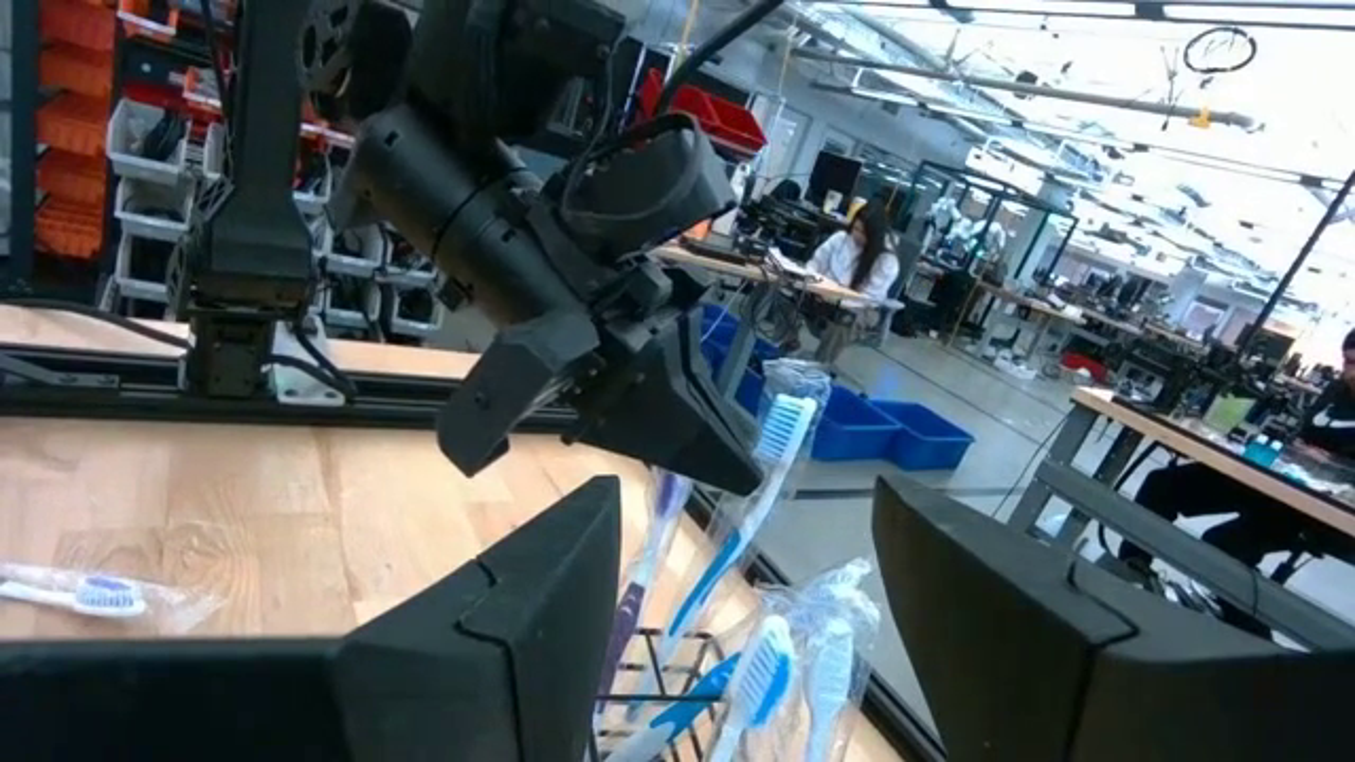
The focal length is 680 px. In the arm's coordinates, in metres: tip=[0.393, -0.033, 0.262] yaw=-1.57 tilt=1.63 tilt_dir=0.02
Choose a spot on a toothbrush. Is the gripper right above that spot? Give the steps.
Toothbrush: pixel (769, 642)
Going straight down, the gripper lands: below the image
Offset right in the image ≈ 0.040 m
Offset up in the image ≈ 0.074 m
Image right, in the arm's axes = (cos(yaw), sin(yaw)) = (cos(-1.57), sin(-1.57)) = (0.001, -1.000)
Image up, in the arm's axes = (-sin(yaw), cos(yaw)) = (1.000, 0.001)
Move = offset right × image right + offset up × image up = 0.040 × (0.001, -1.000) + 0.074 × (1.000, 0.001) = (0.074, -0.040) m
Target = tip + move = (0.393, -0.033) + (0.074, -0.040) = (0.467, -0.073) m
Length of the move = √(0.074² + (-0.040)²) = 0.084 m
Lined up (within 0.02 m)? 0.084 ≥ 0.02, so no
